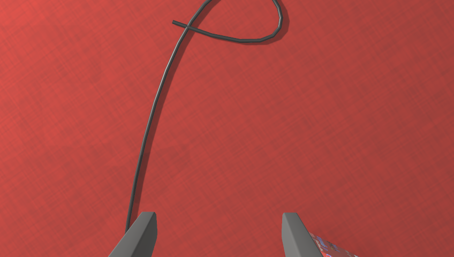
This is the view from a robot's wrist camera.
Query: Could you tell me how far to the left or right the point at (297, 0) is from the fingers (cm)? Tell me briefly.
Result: Something like 8.1 cm right.
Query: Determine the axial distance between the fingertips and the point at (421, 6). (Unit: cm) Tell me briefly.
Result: 25.3 cm or so.
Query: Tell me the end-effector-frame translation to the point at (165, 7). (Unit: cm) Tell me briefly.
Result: It needs 6.9 cm left, 11.7 cm up and 26.7 cm forward.
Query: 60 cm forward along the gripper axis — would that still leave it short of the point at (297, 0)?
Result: no
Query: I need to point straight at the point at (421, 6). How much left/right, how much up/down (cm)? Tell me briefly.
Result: Approximately 21.8 cm right and 11.7 cm up.
